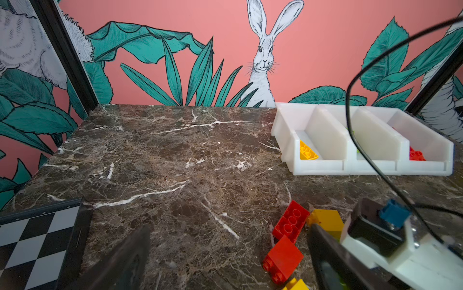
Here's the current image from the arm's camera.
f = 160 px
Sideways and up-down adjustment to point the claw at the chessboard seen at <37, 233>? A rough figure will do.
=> Adjust 23 centimeters to the left and 10 centimeters down.
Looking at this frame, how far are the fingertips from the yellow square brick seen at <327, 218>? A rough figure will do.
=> approx 23 centimeters
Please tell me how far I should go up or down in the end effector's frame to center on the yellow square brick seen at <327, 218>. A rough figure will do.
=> For the arm to point straight at the yellow square brick seen at <327, 218>, its up/down shift in gripper coordinates is 13 centimeters down.
